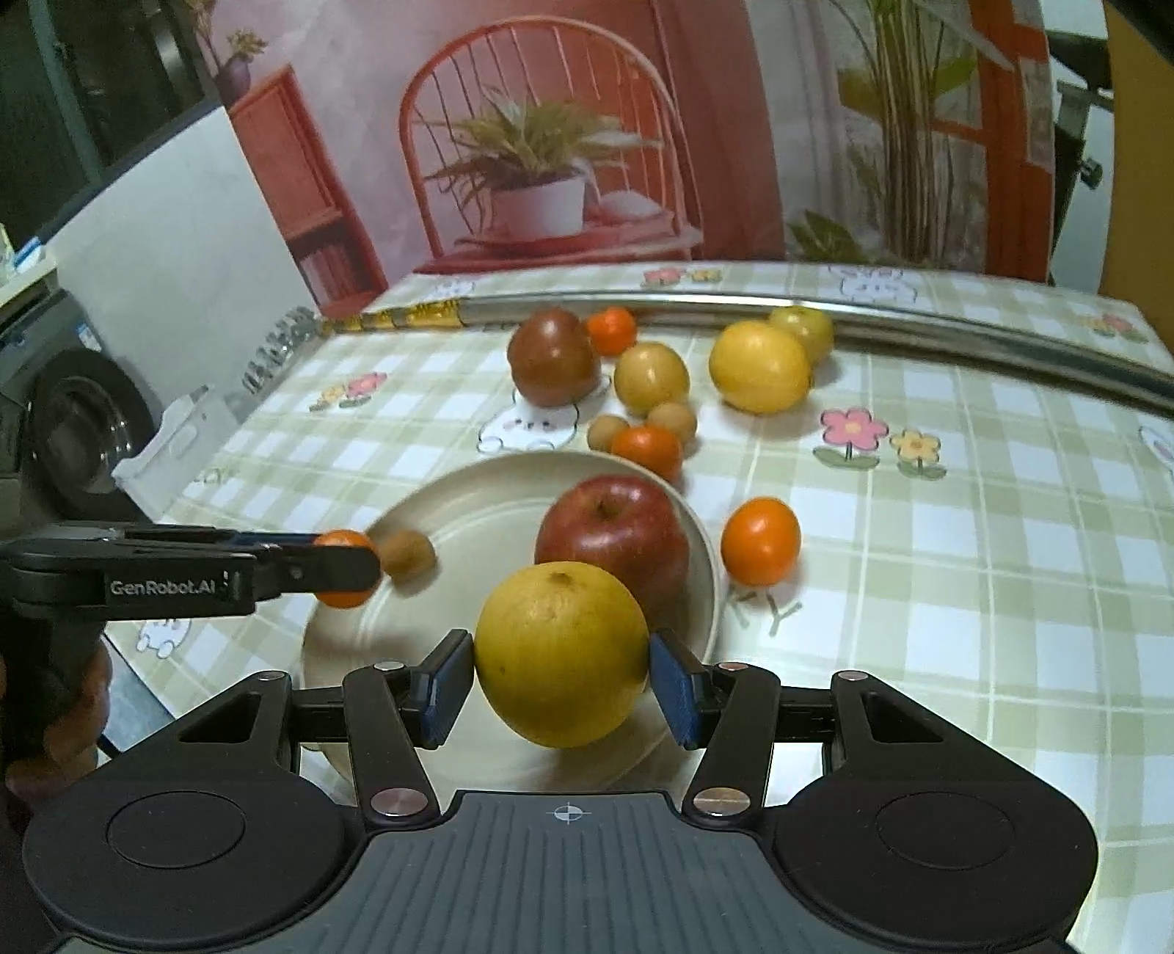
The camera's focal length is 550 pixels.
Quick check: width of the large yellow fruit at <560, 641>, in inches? 1.7 inches
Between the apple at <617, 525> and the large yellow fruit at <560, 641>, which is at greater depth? the apple
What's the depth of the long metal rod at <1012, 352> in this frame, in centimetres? 26.9 centimetres
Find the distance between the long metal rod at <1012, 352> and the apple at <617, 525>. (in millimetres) 314 millimetres
